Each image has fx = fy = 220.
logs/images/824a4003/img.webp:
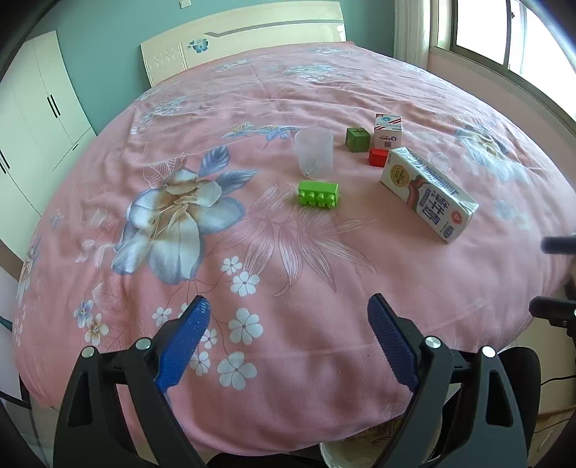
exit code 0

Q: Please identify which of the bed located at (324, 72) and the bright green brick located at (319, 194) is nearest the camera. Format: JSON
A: {"answer": "bright green brick"}
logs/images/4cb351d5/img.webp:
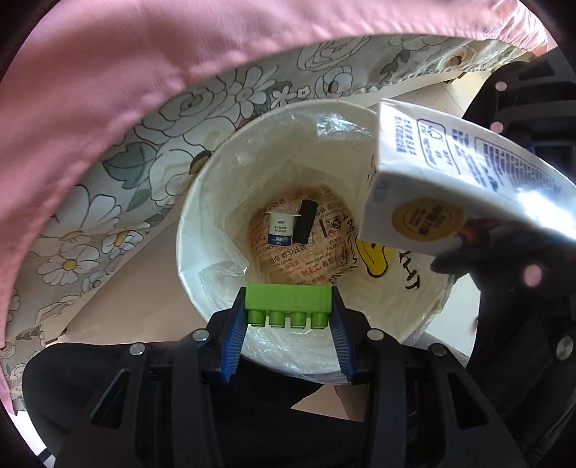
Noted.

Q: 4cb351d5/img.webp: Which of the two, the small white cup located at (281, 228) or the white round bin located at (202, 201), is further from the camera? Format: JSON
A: {"answer": "small white cup"}
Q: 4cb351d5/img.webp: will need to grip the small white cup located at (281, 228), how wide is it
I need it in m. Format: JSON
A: {"answer_m": 0.044}
